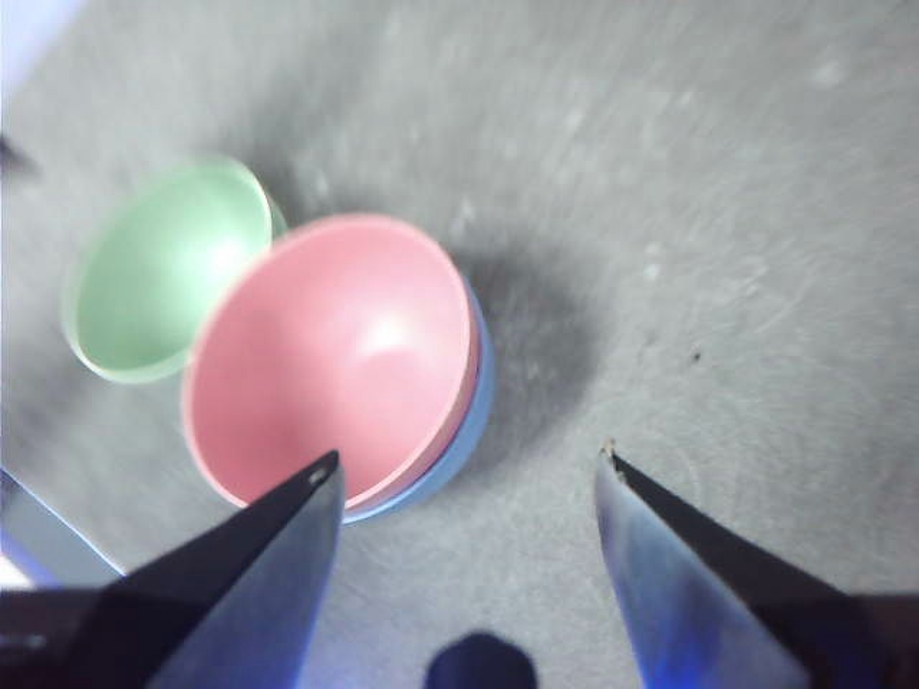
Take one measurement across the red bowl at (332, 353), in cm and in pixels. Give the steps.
True size ≈ 15.6 cm
Edge pixels: (197, 343), (493, 390)
Size in pixels = sqrt((493 - 197)^2 + (390 - 343)^2) = 300 px
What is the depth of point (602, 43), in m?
0.431
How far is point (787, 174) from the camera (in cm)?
35.2
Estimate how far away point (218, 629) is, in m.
0.065
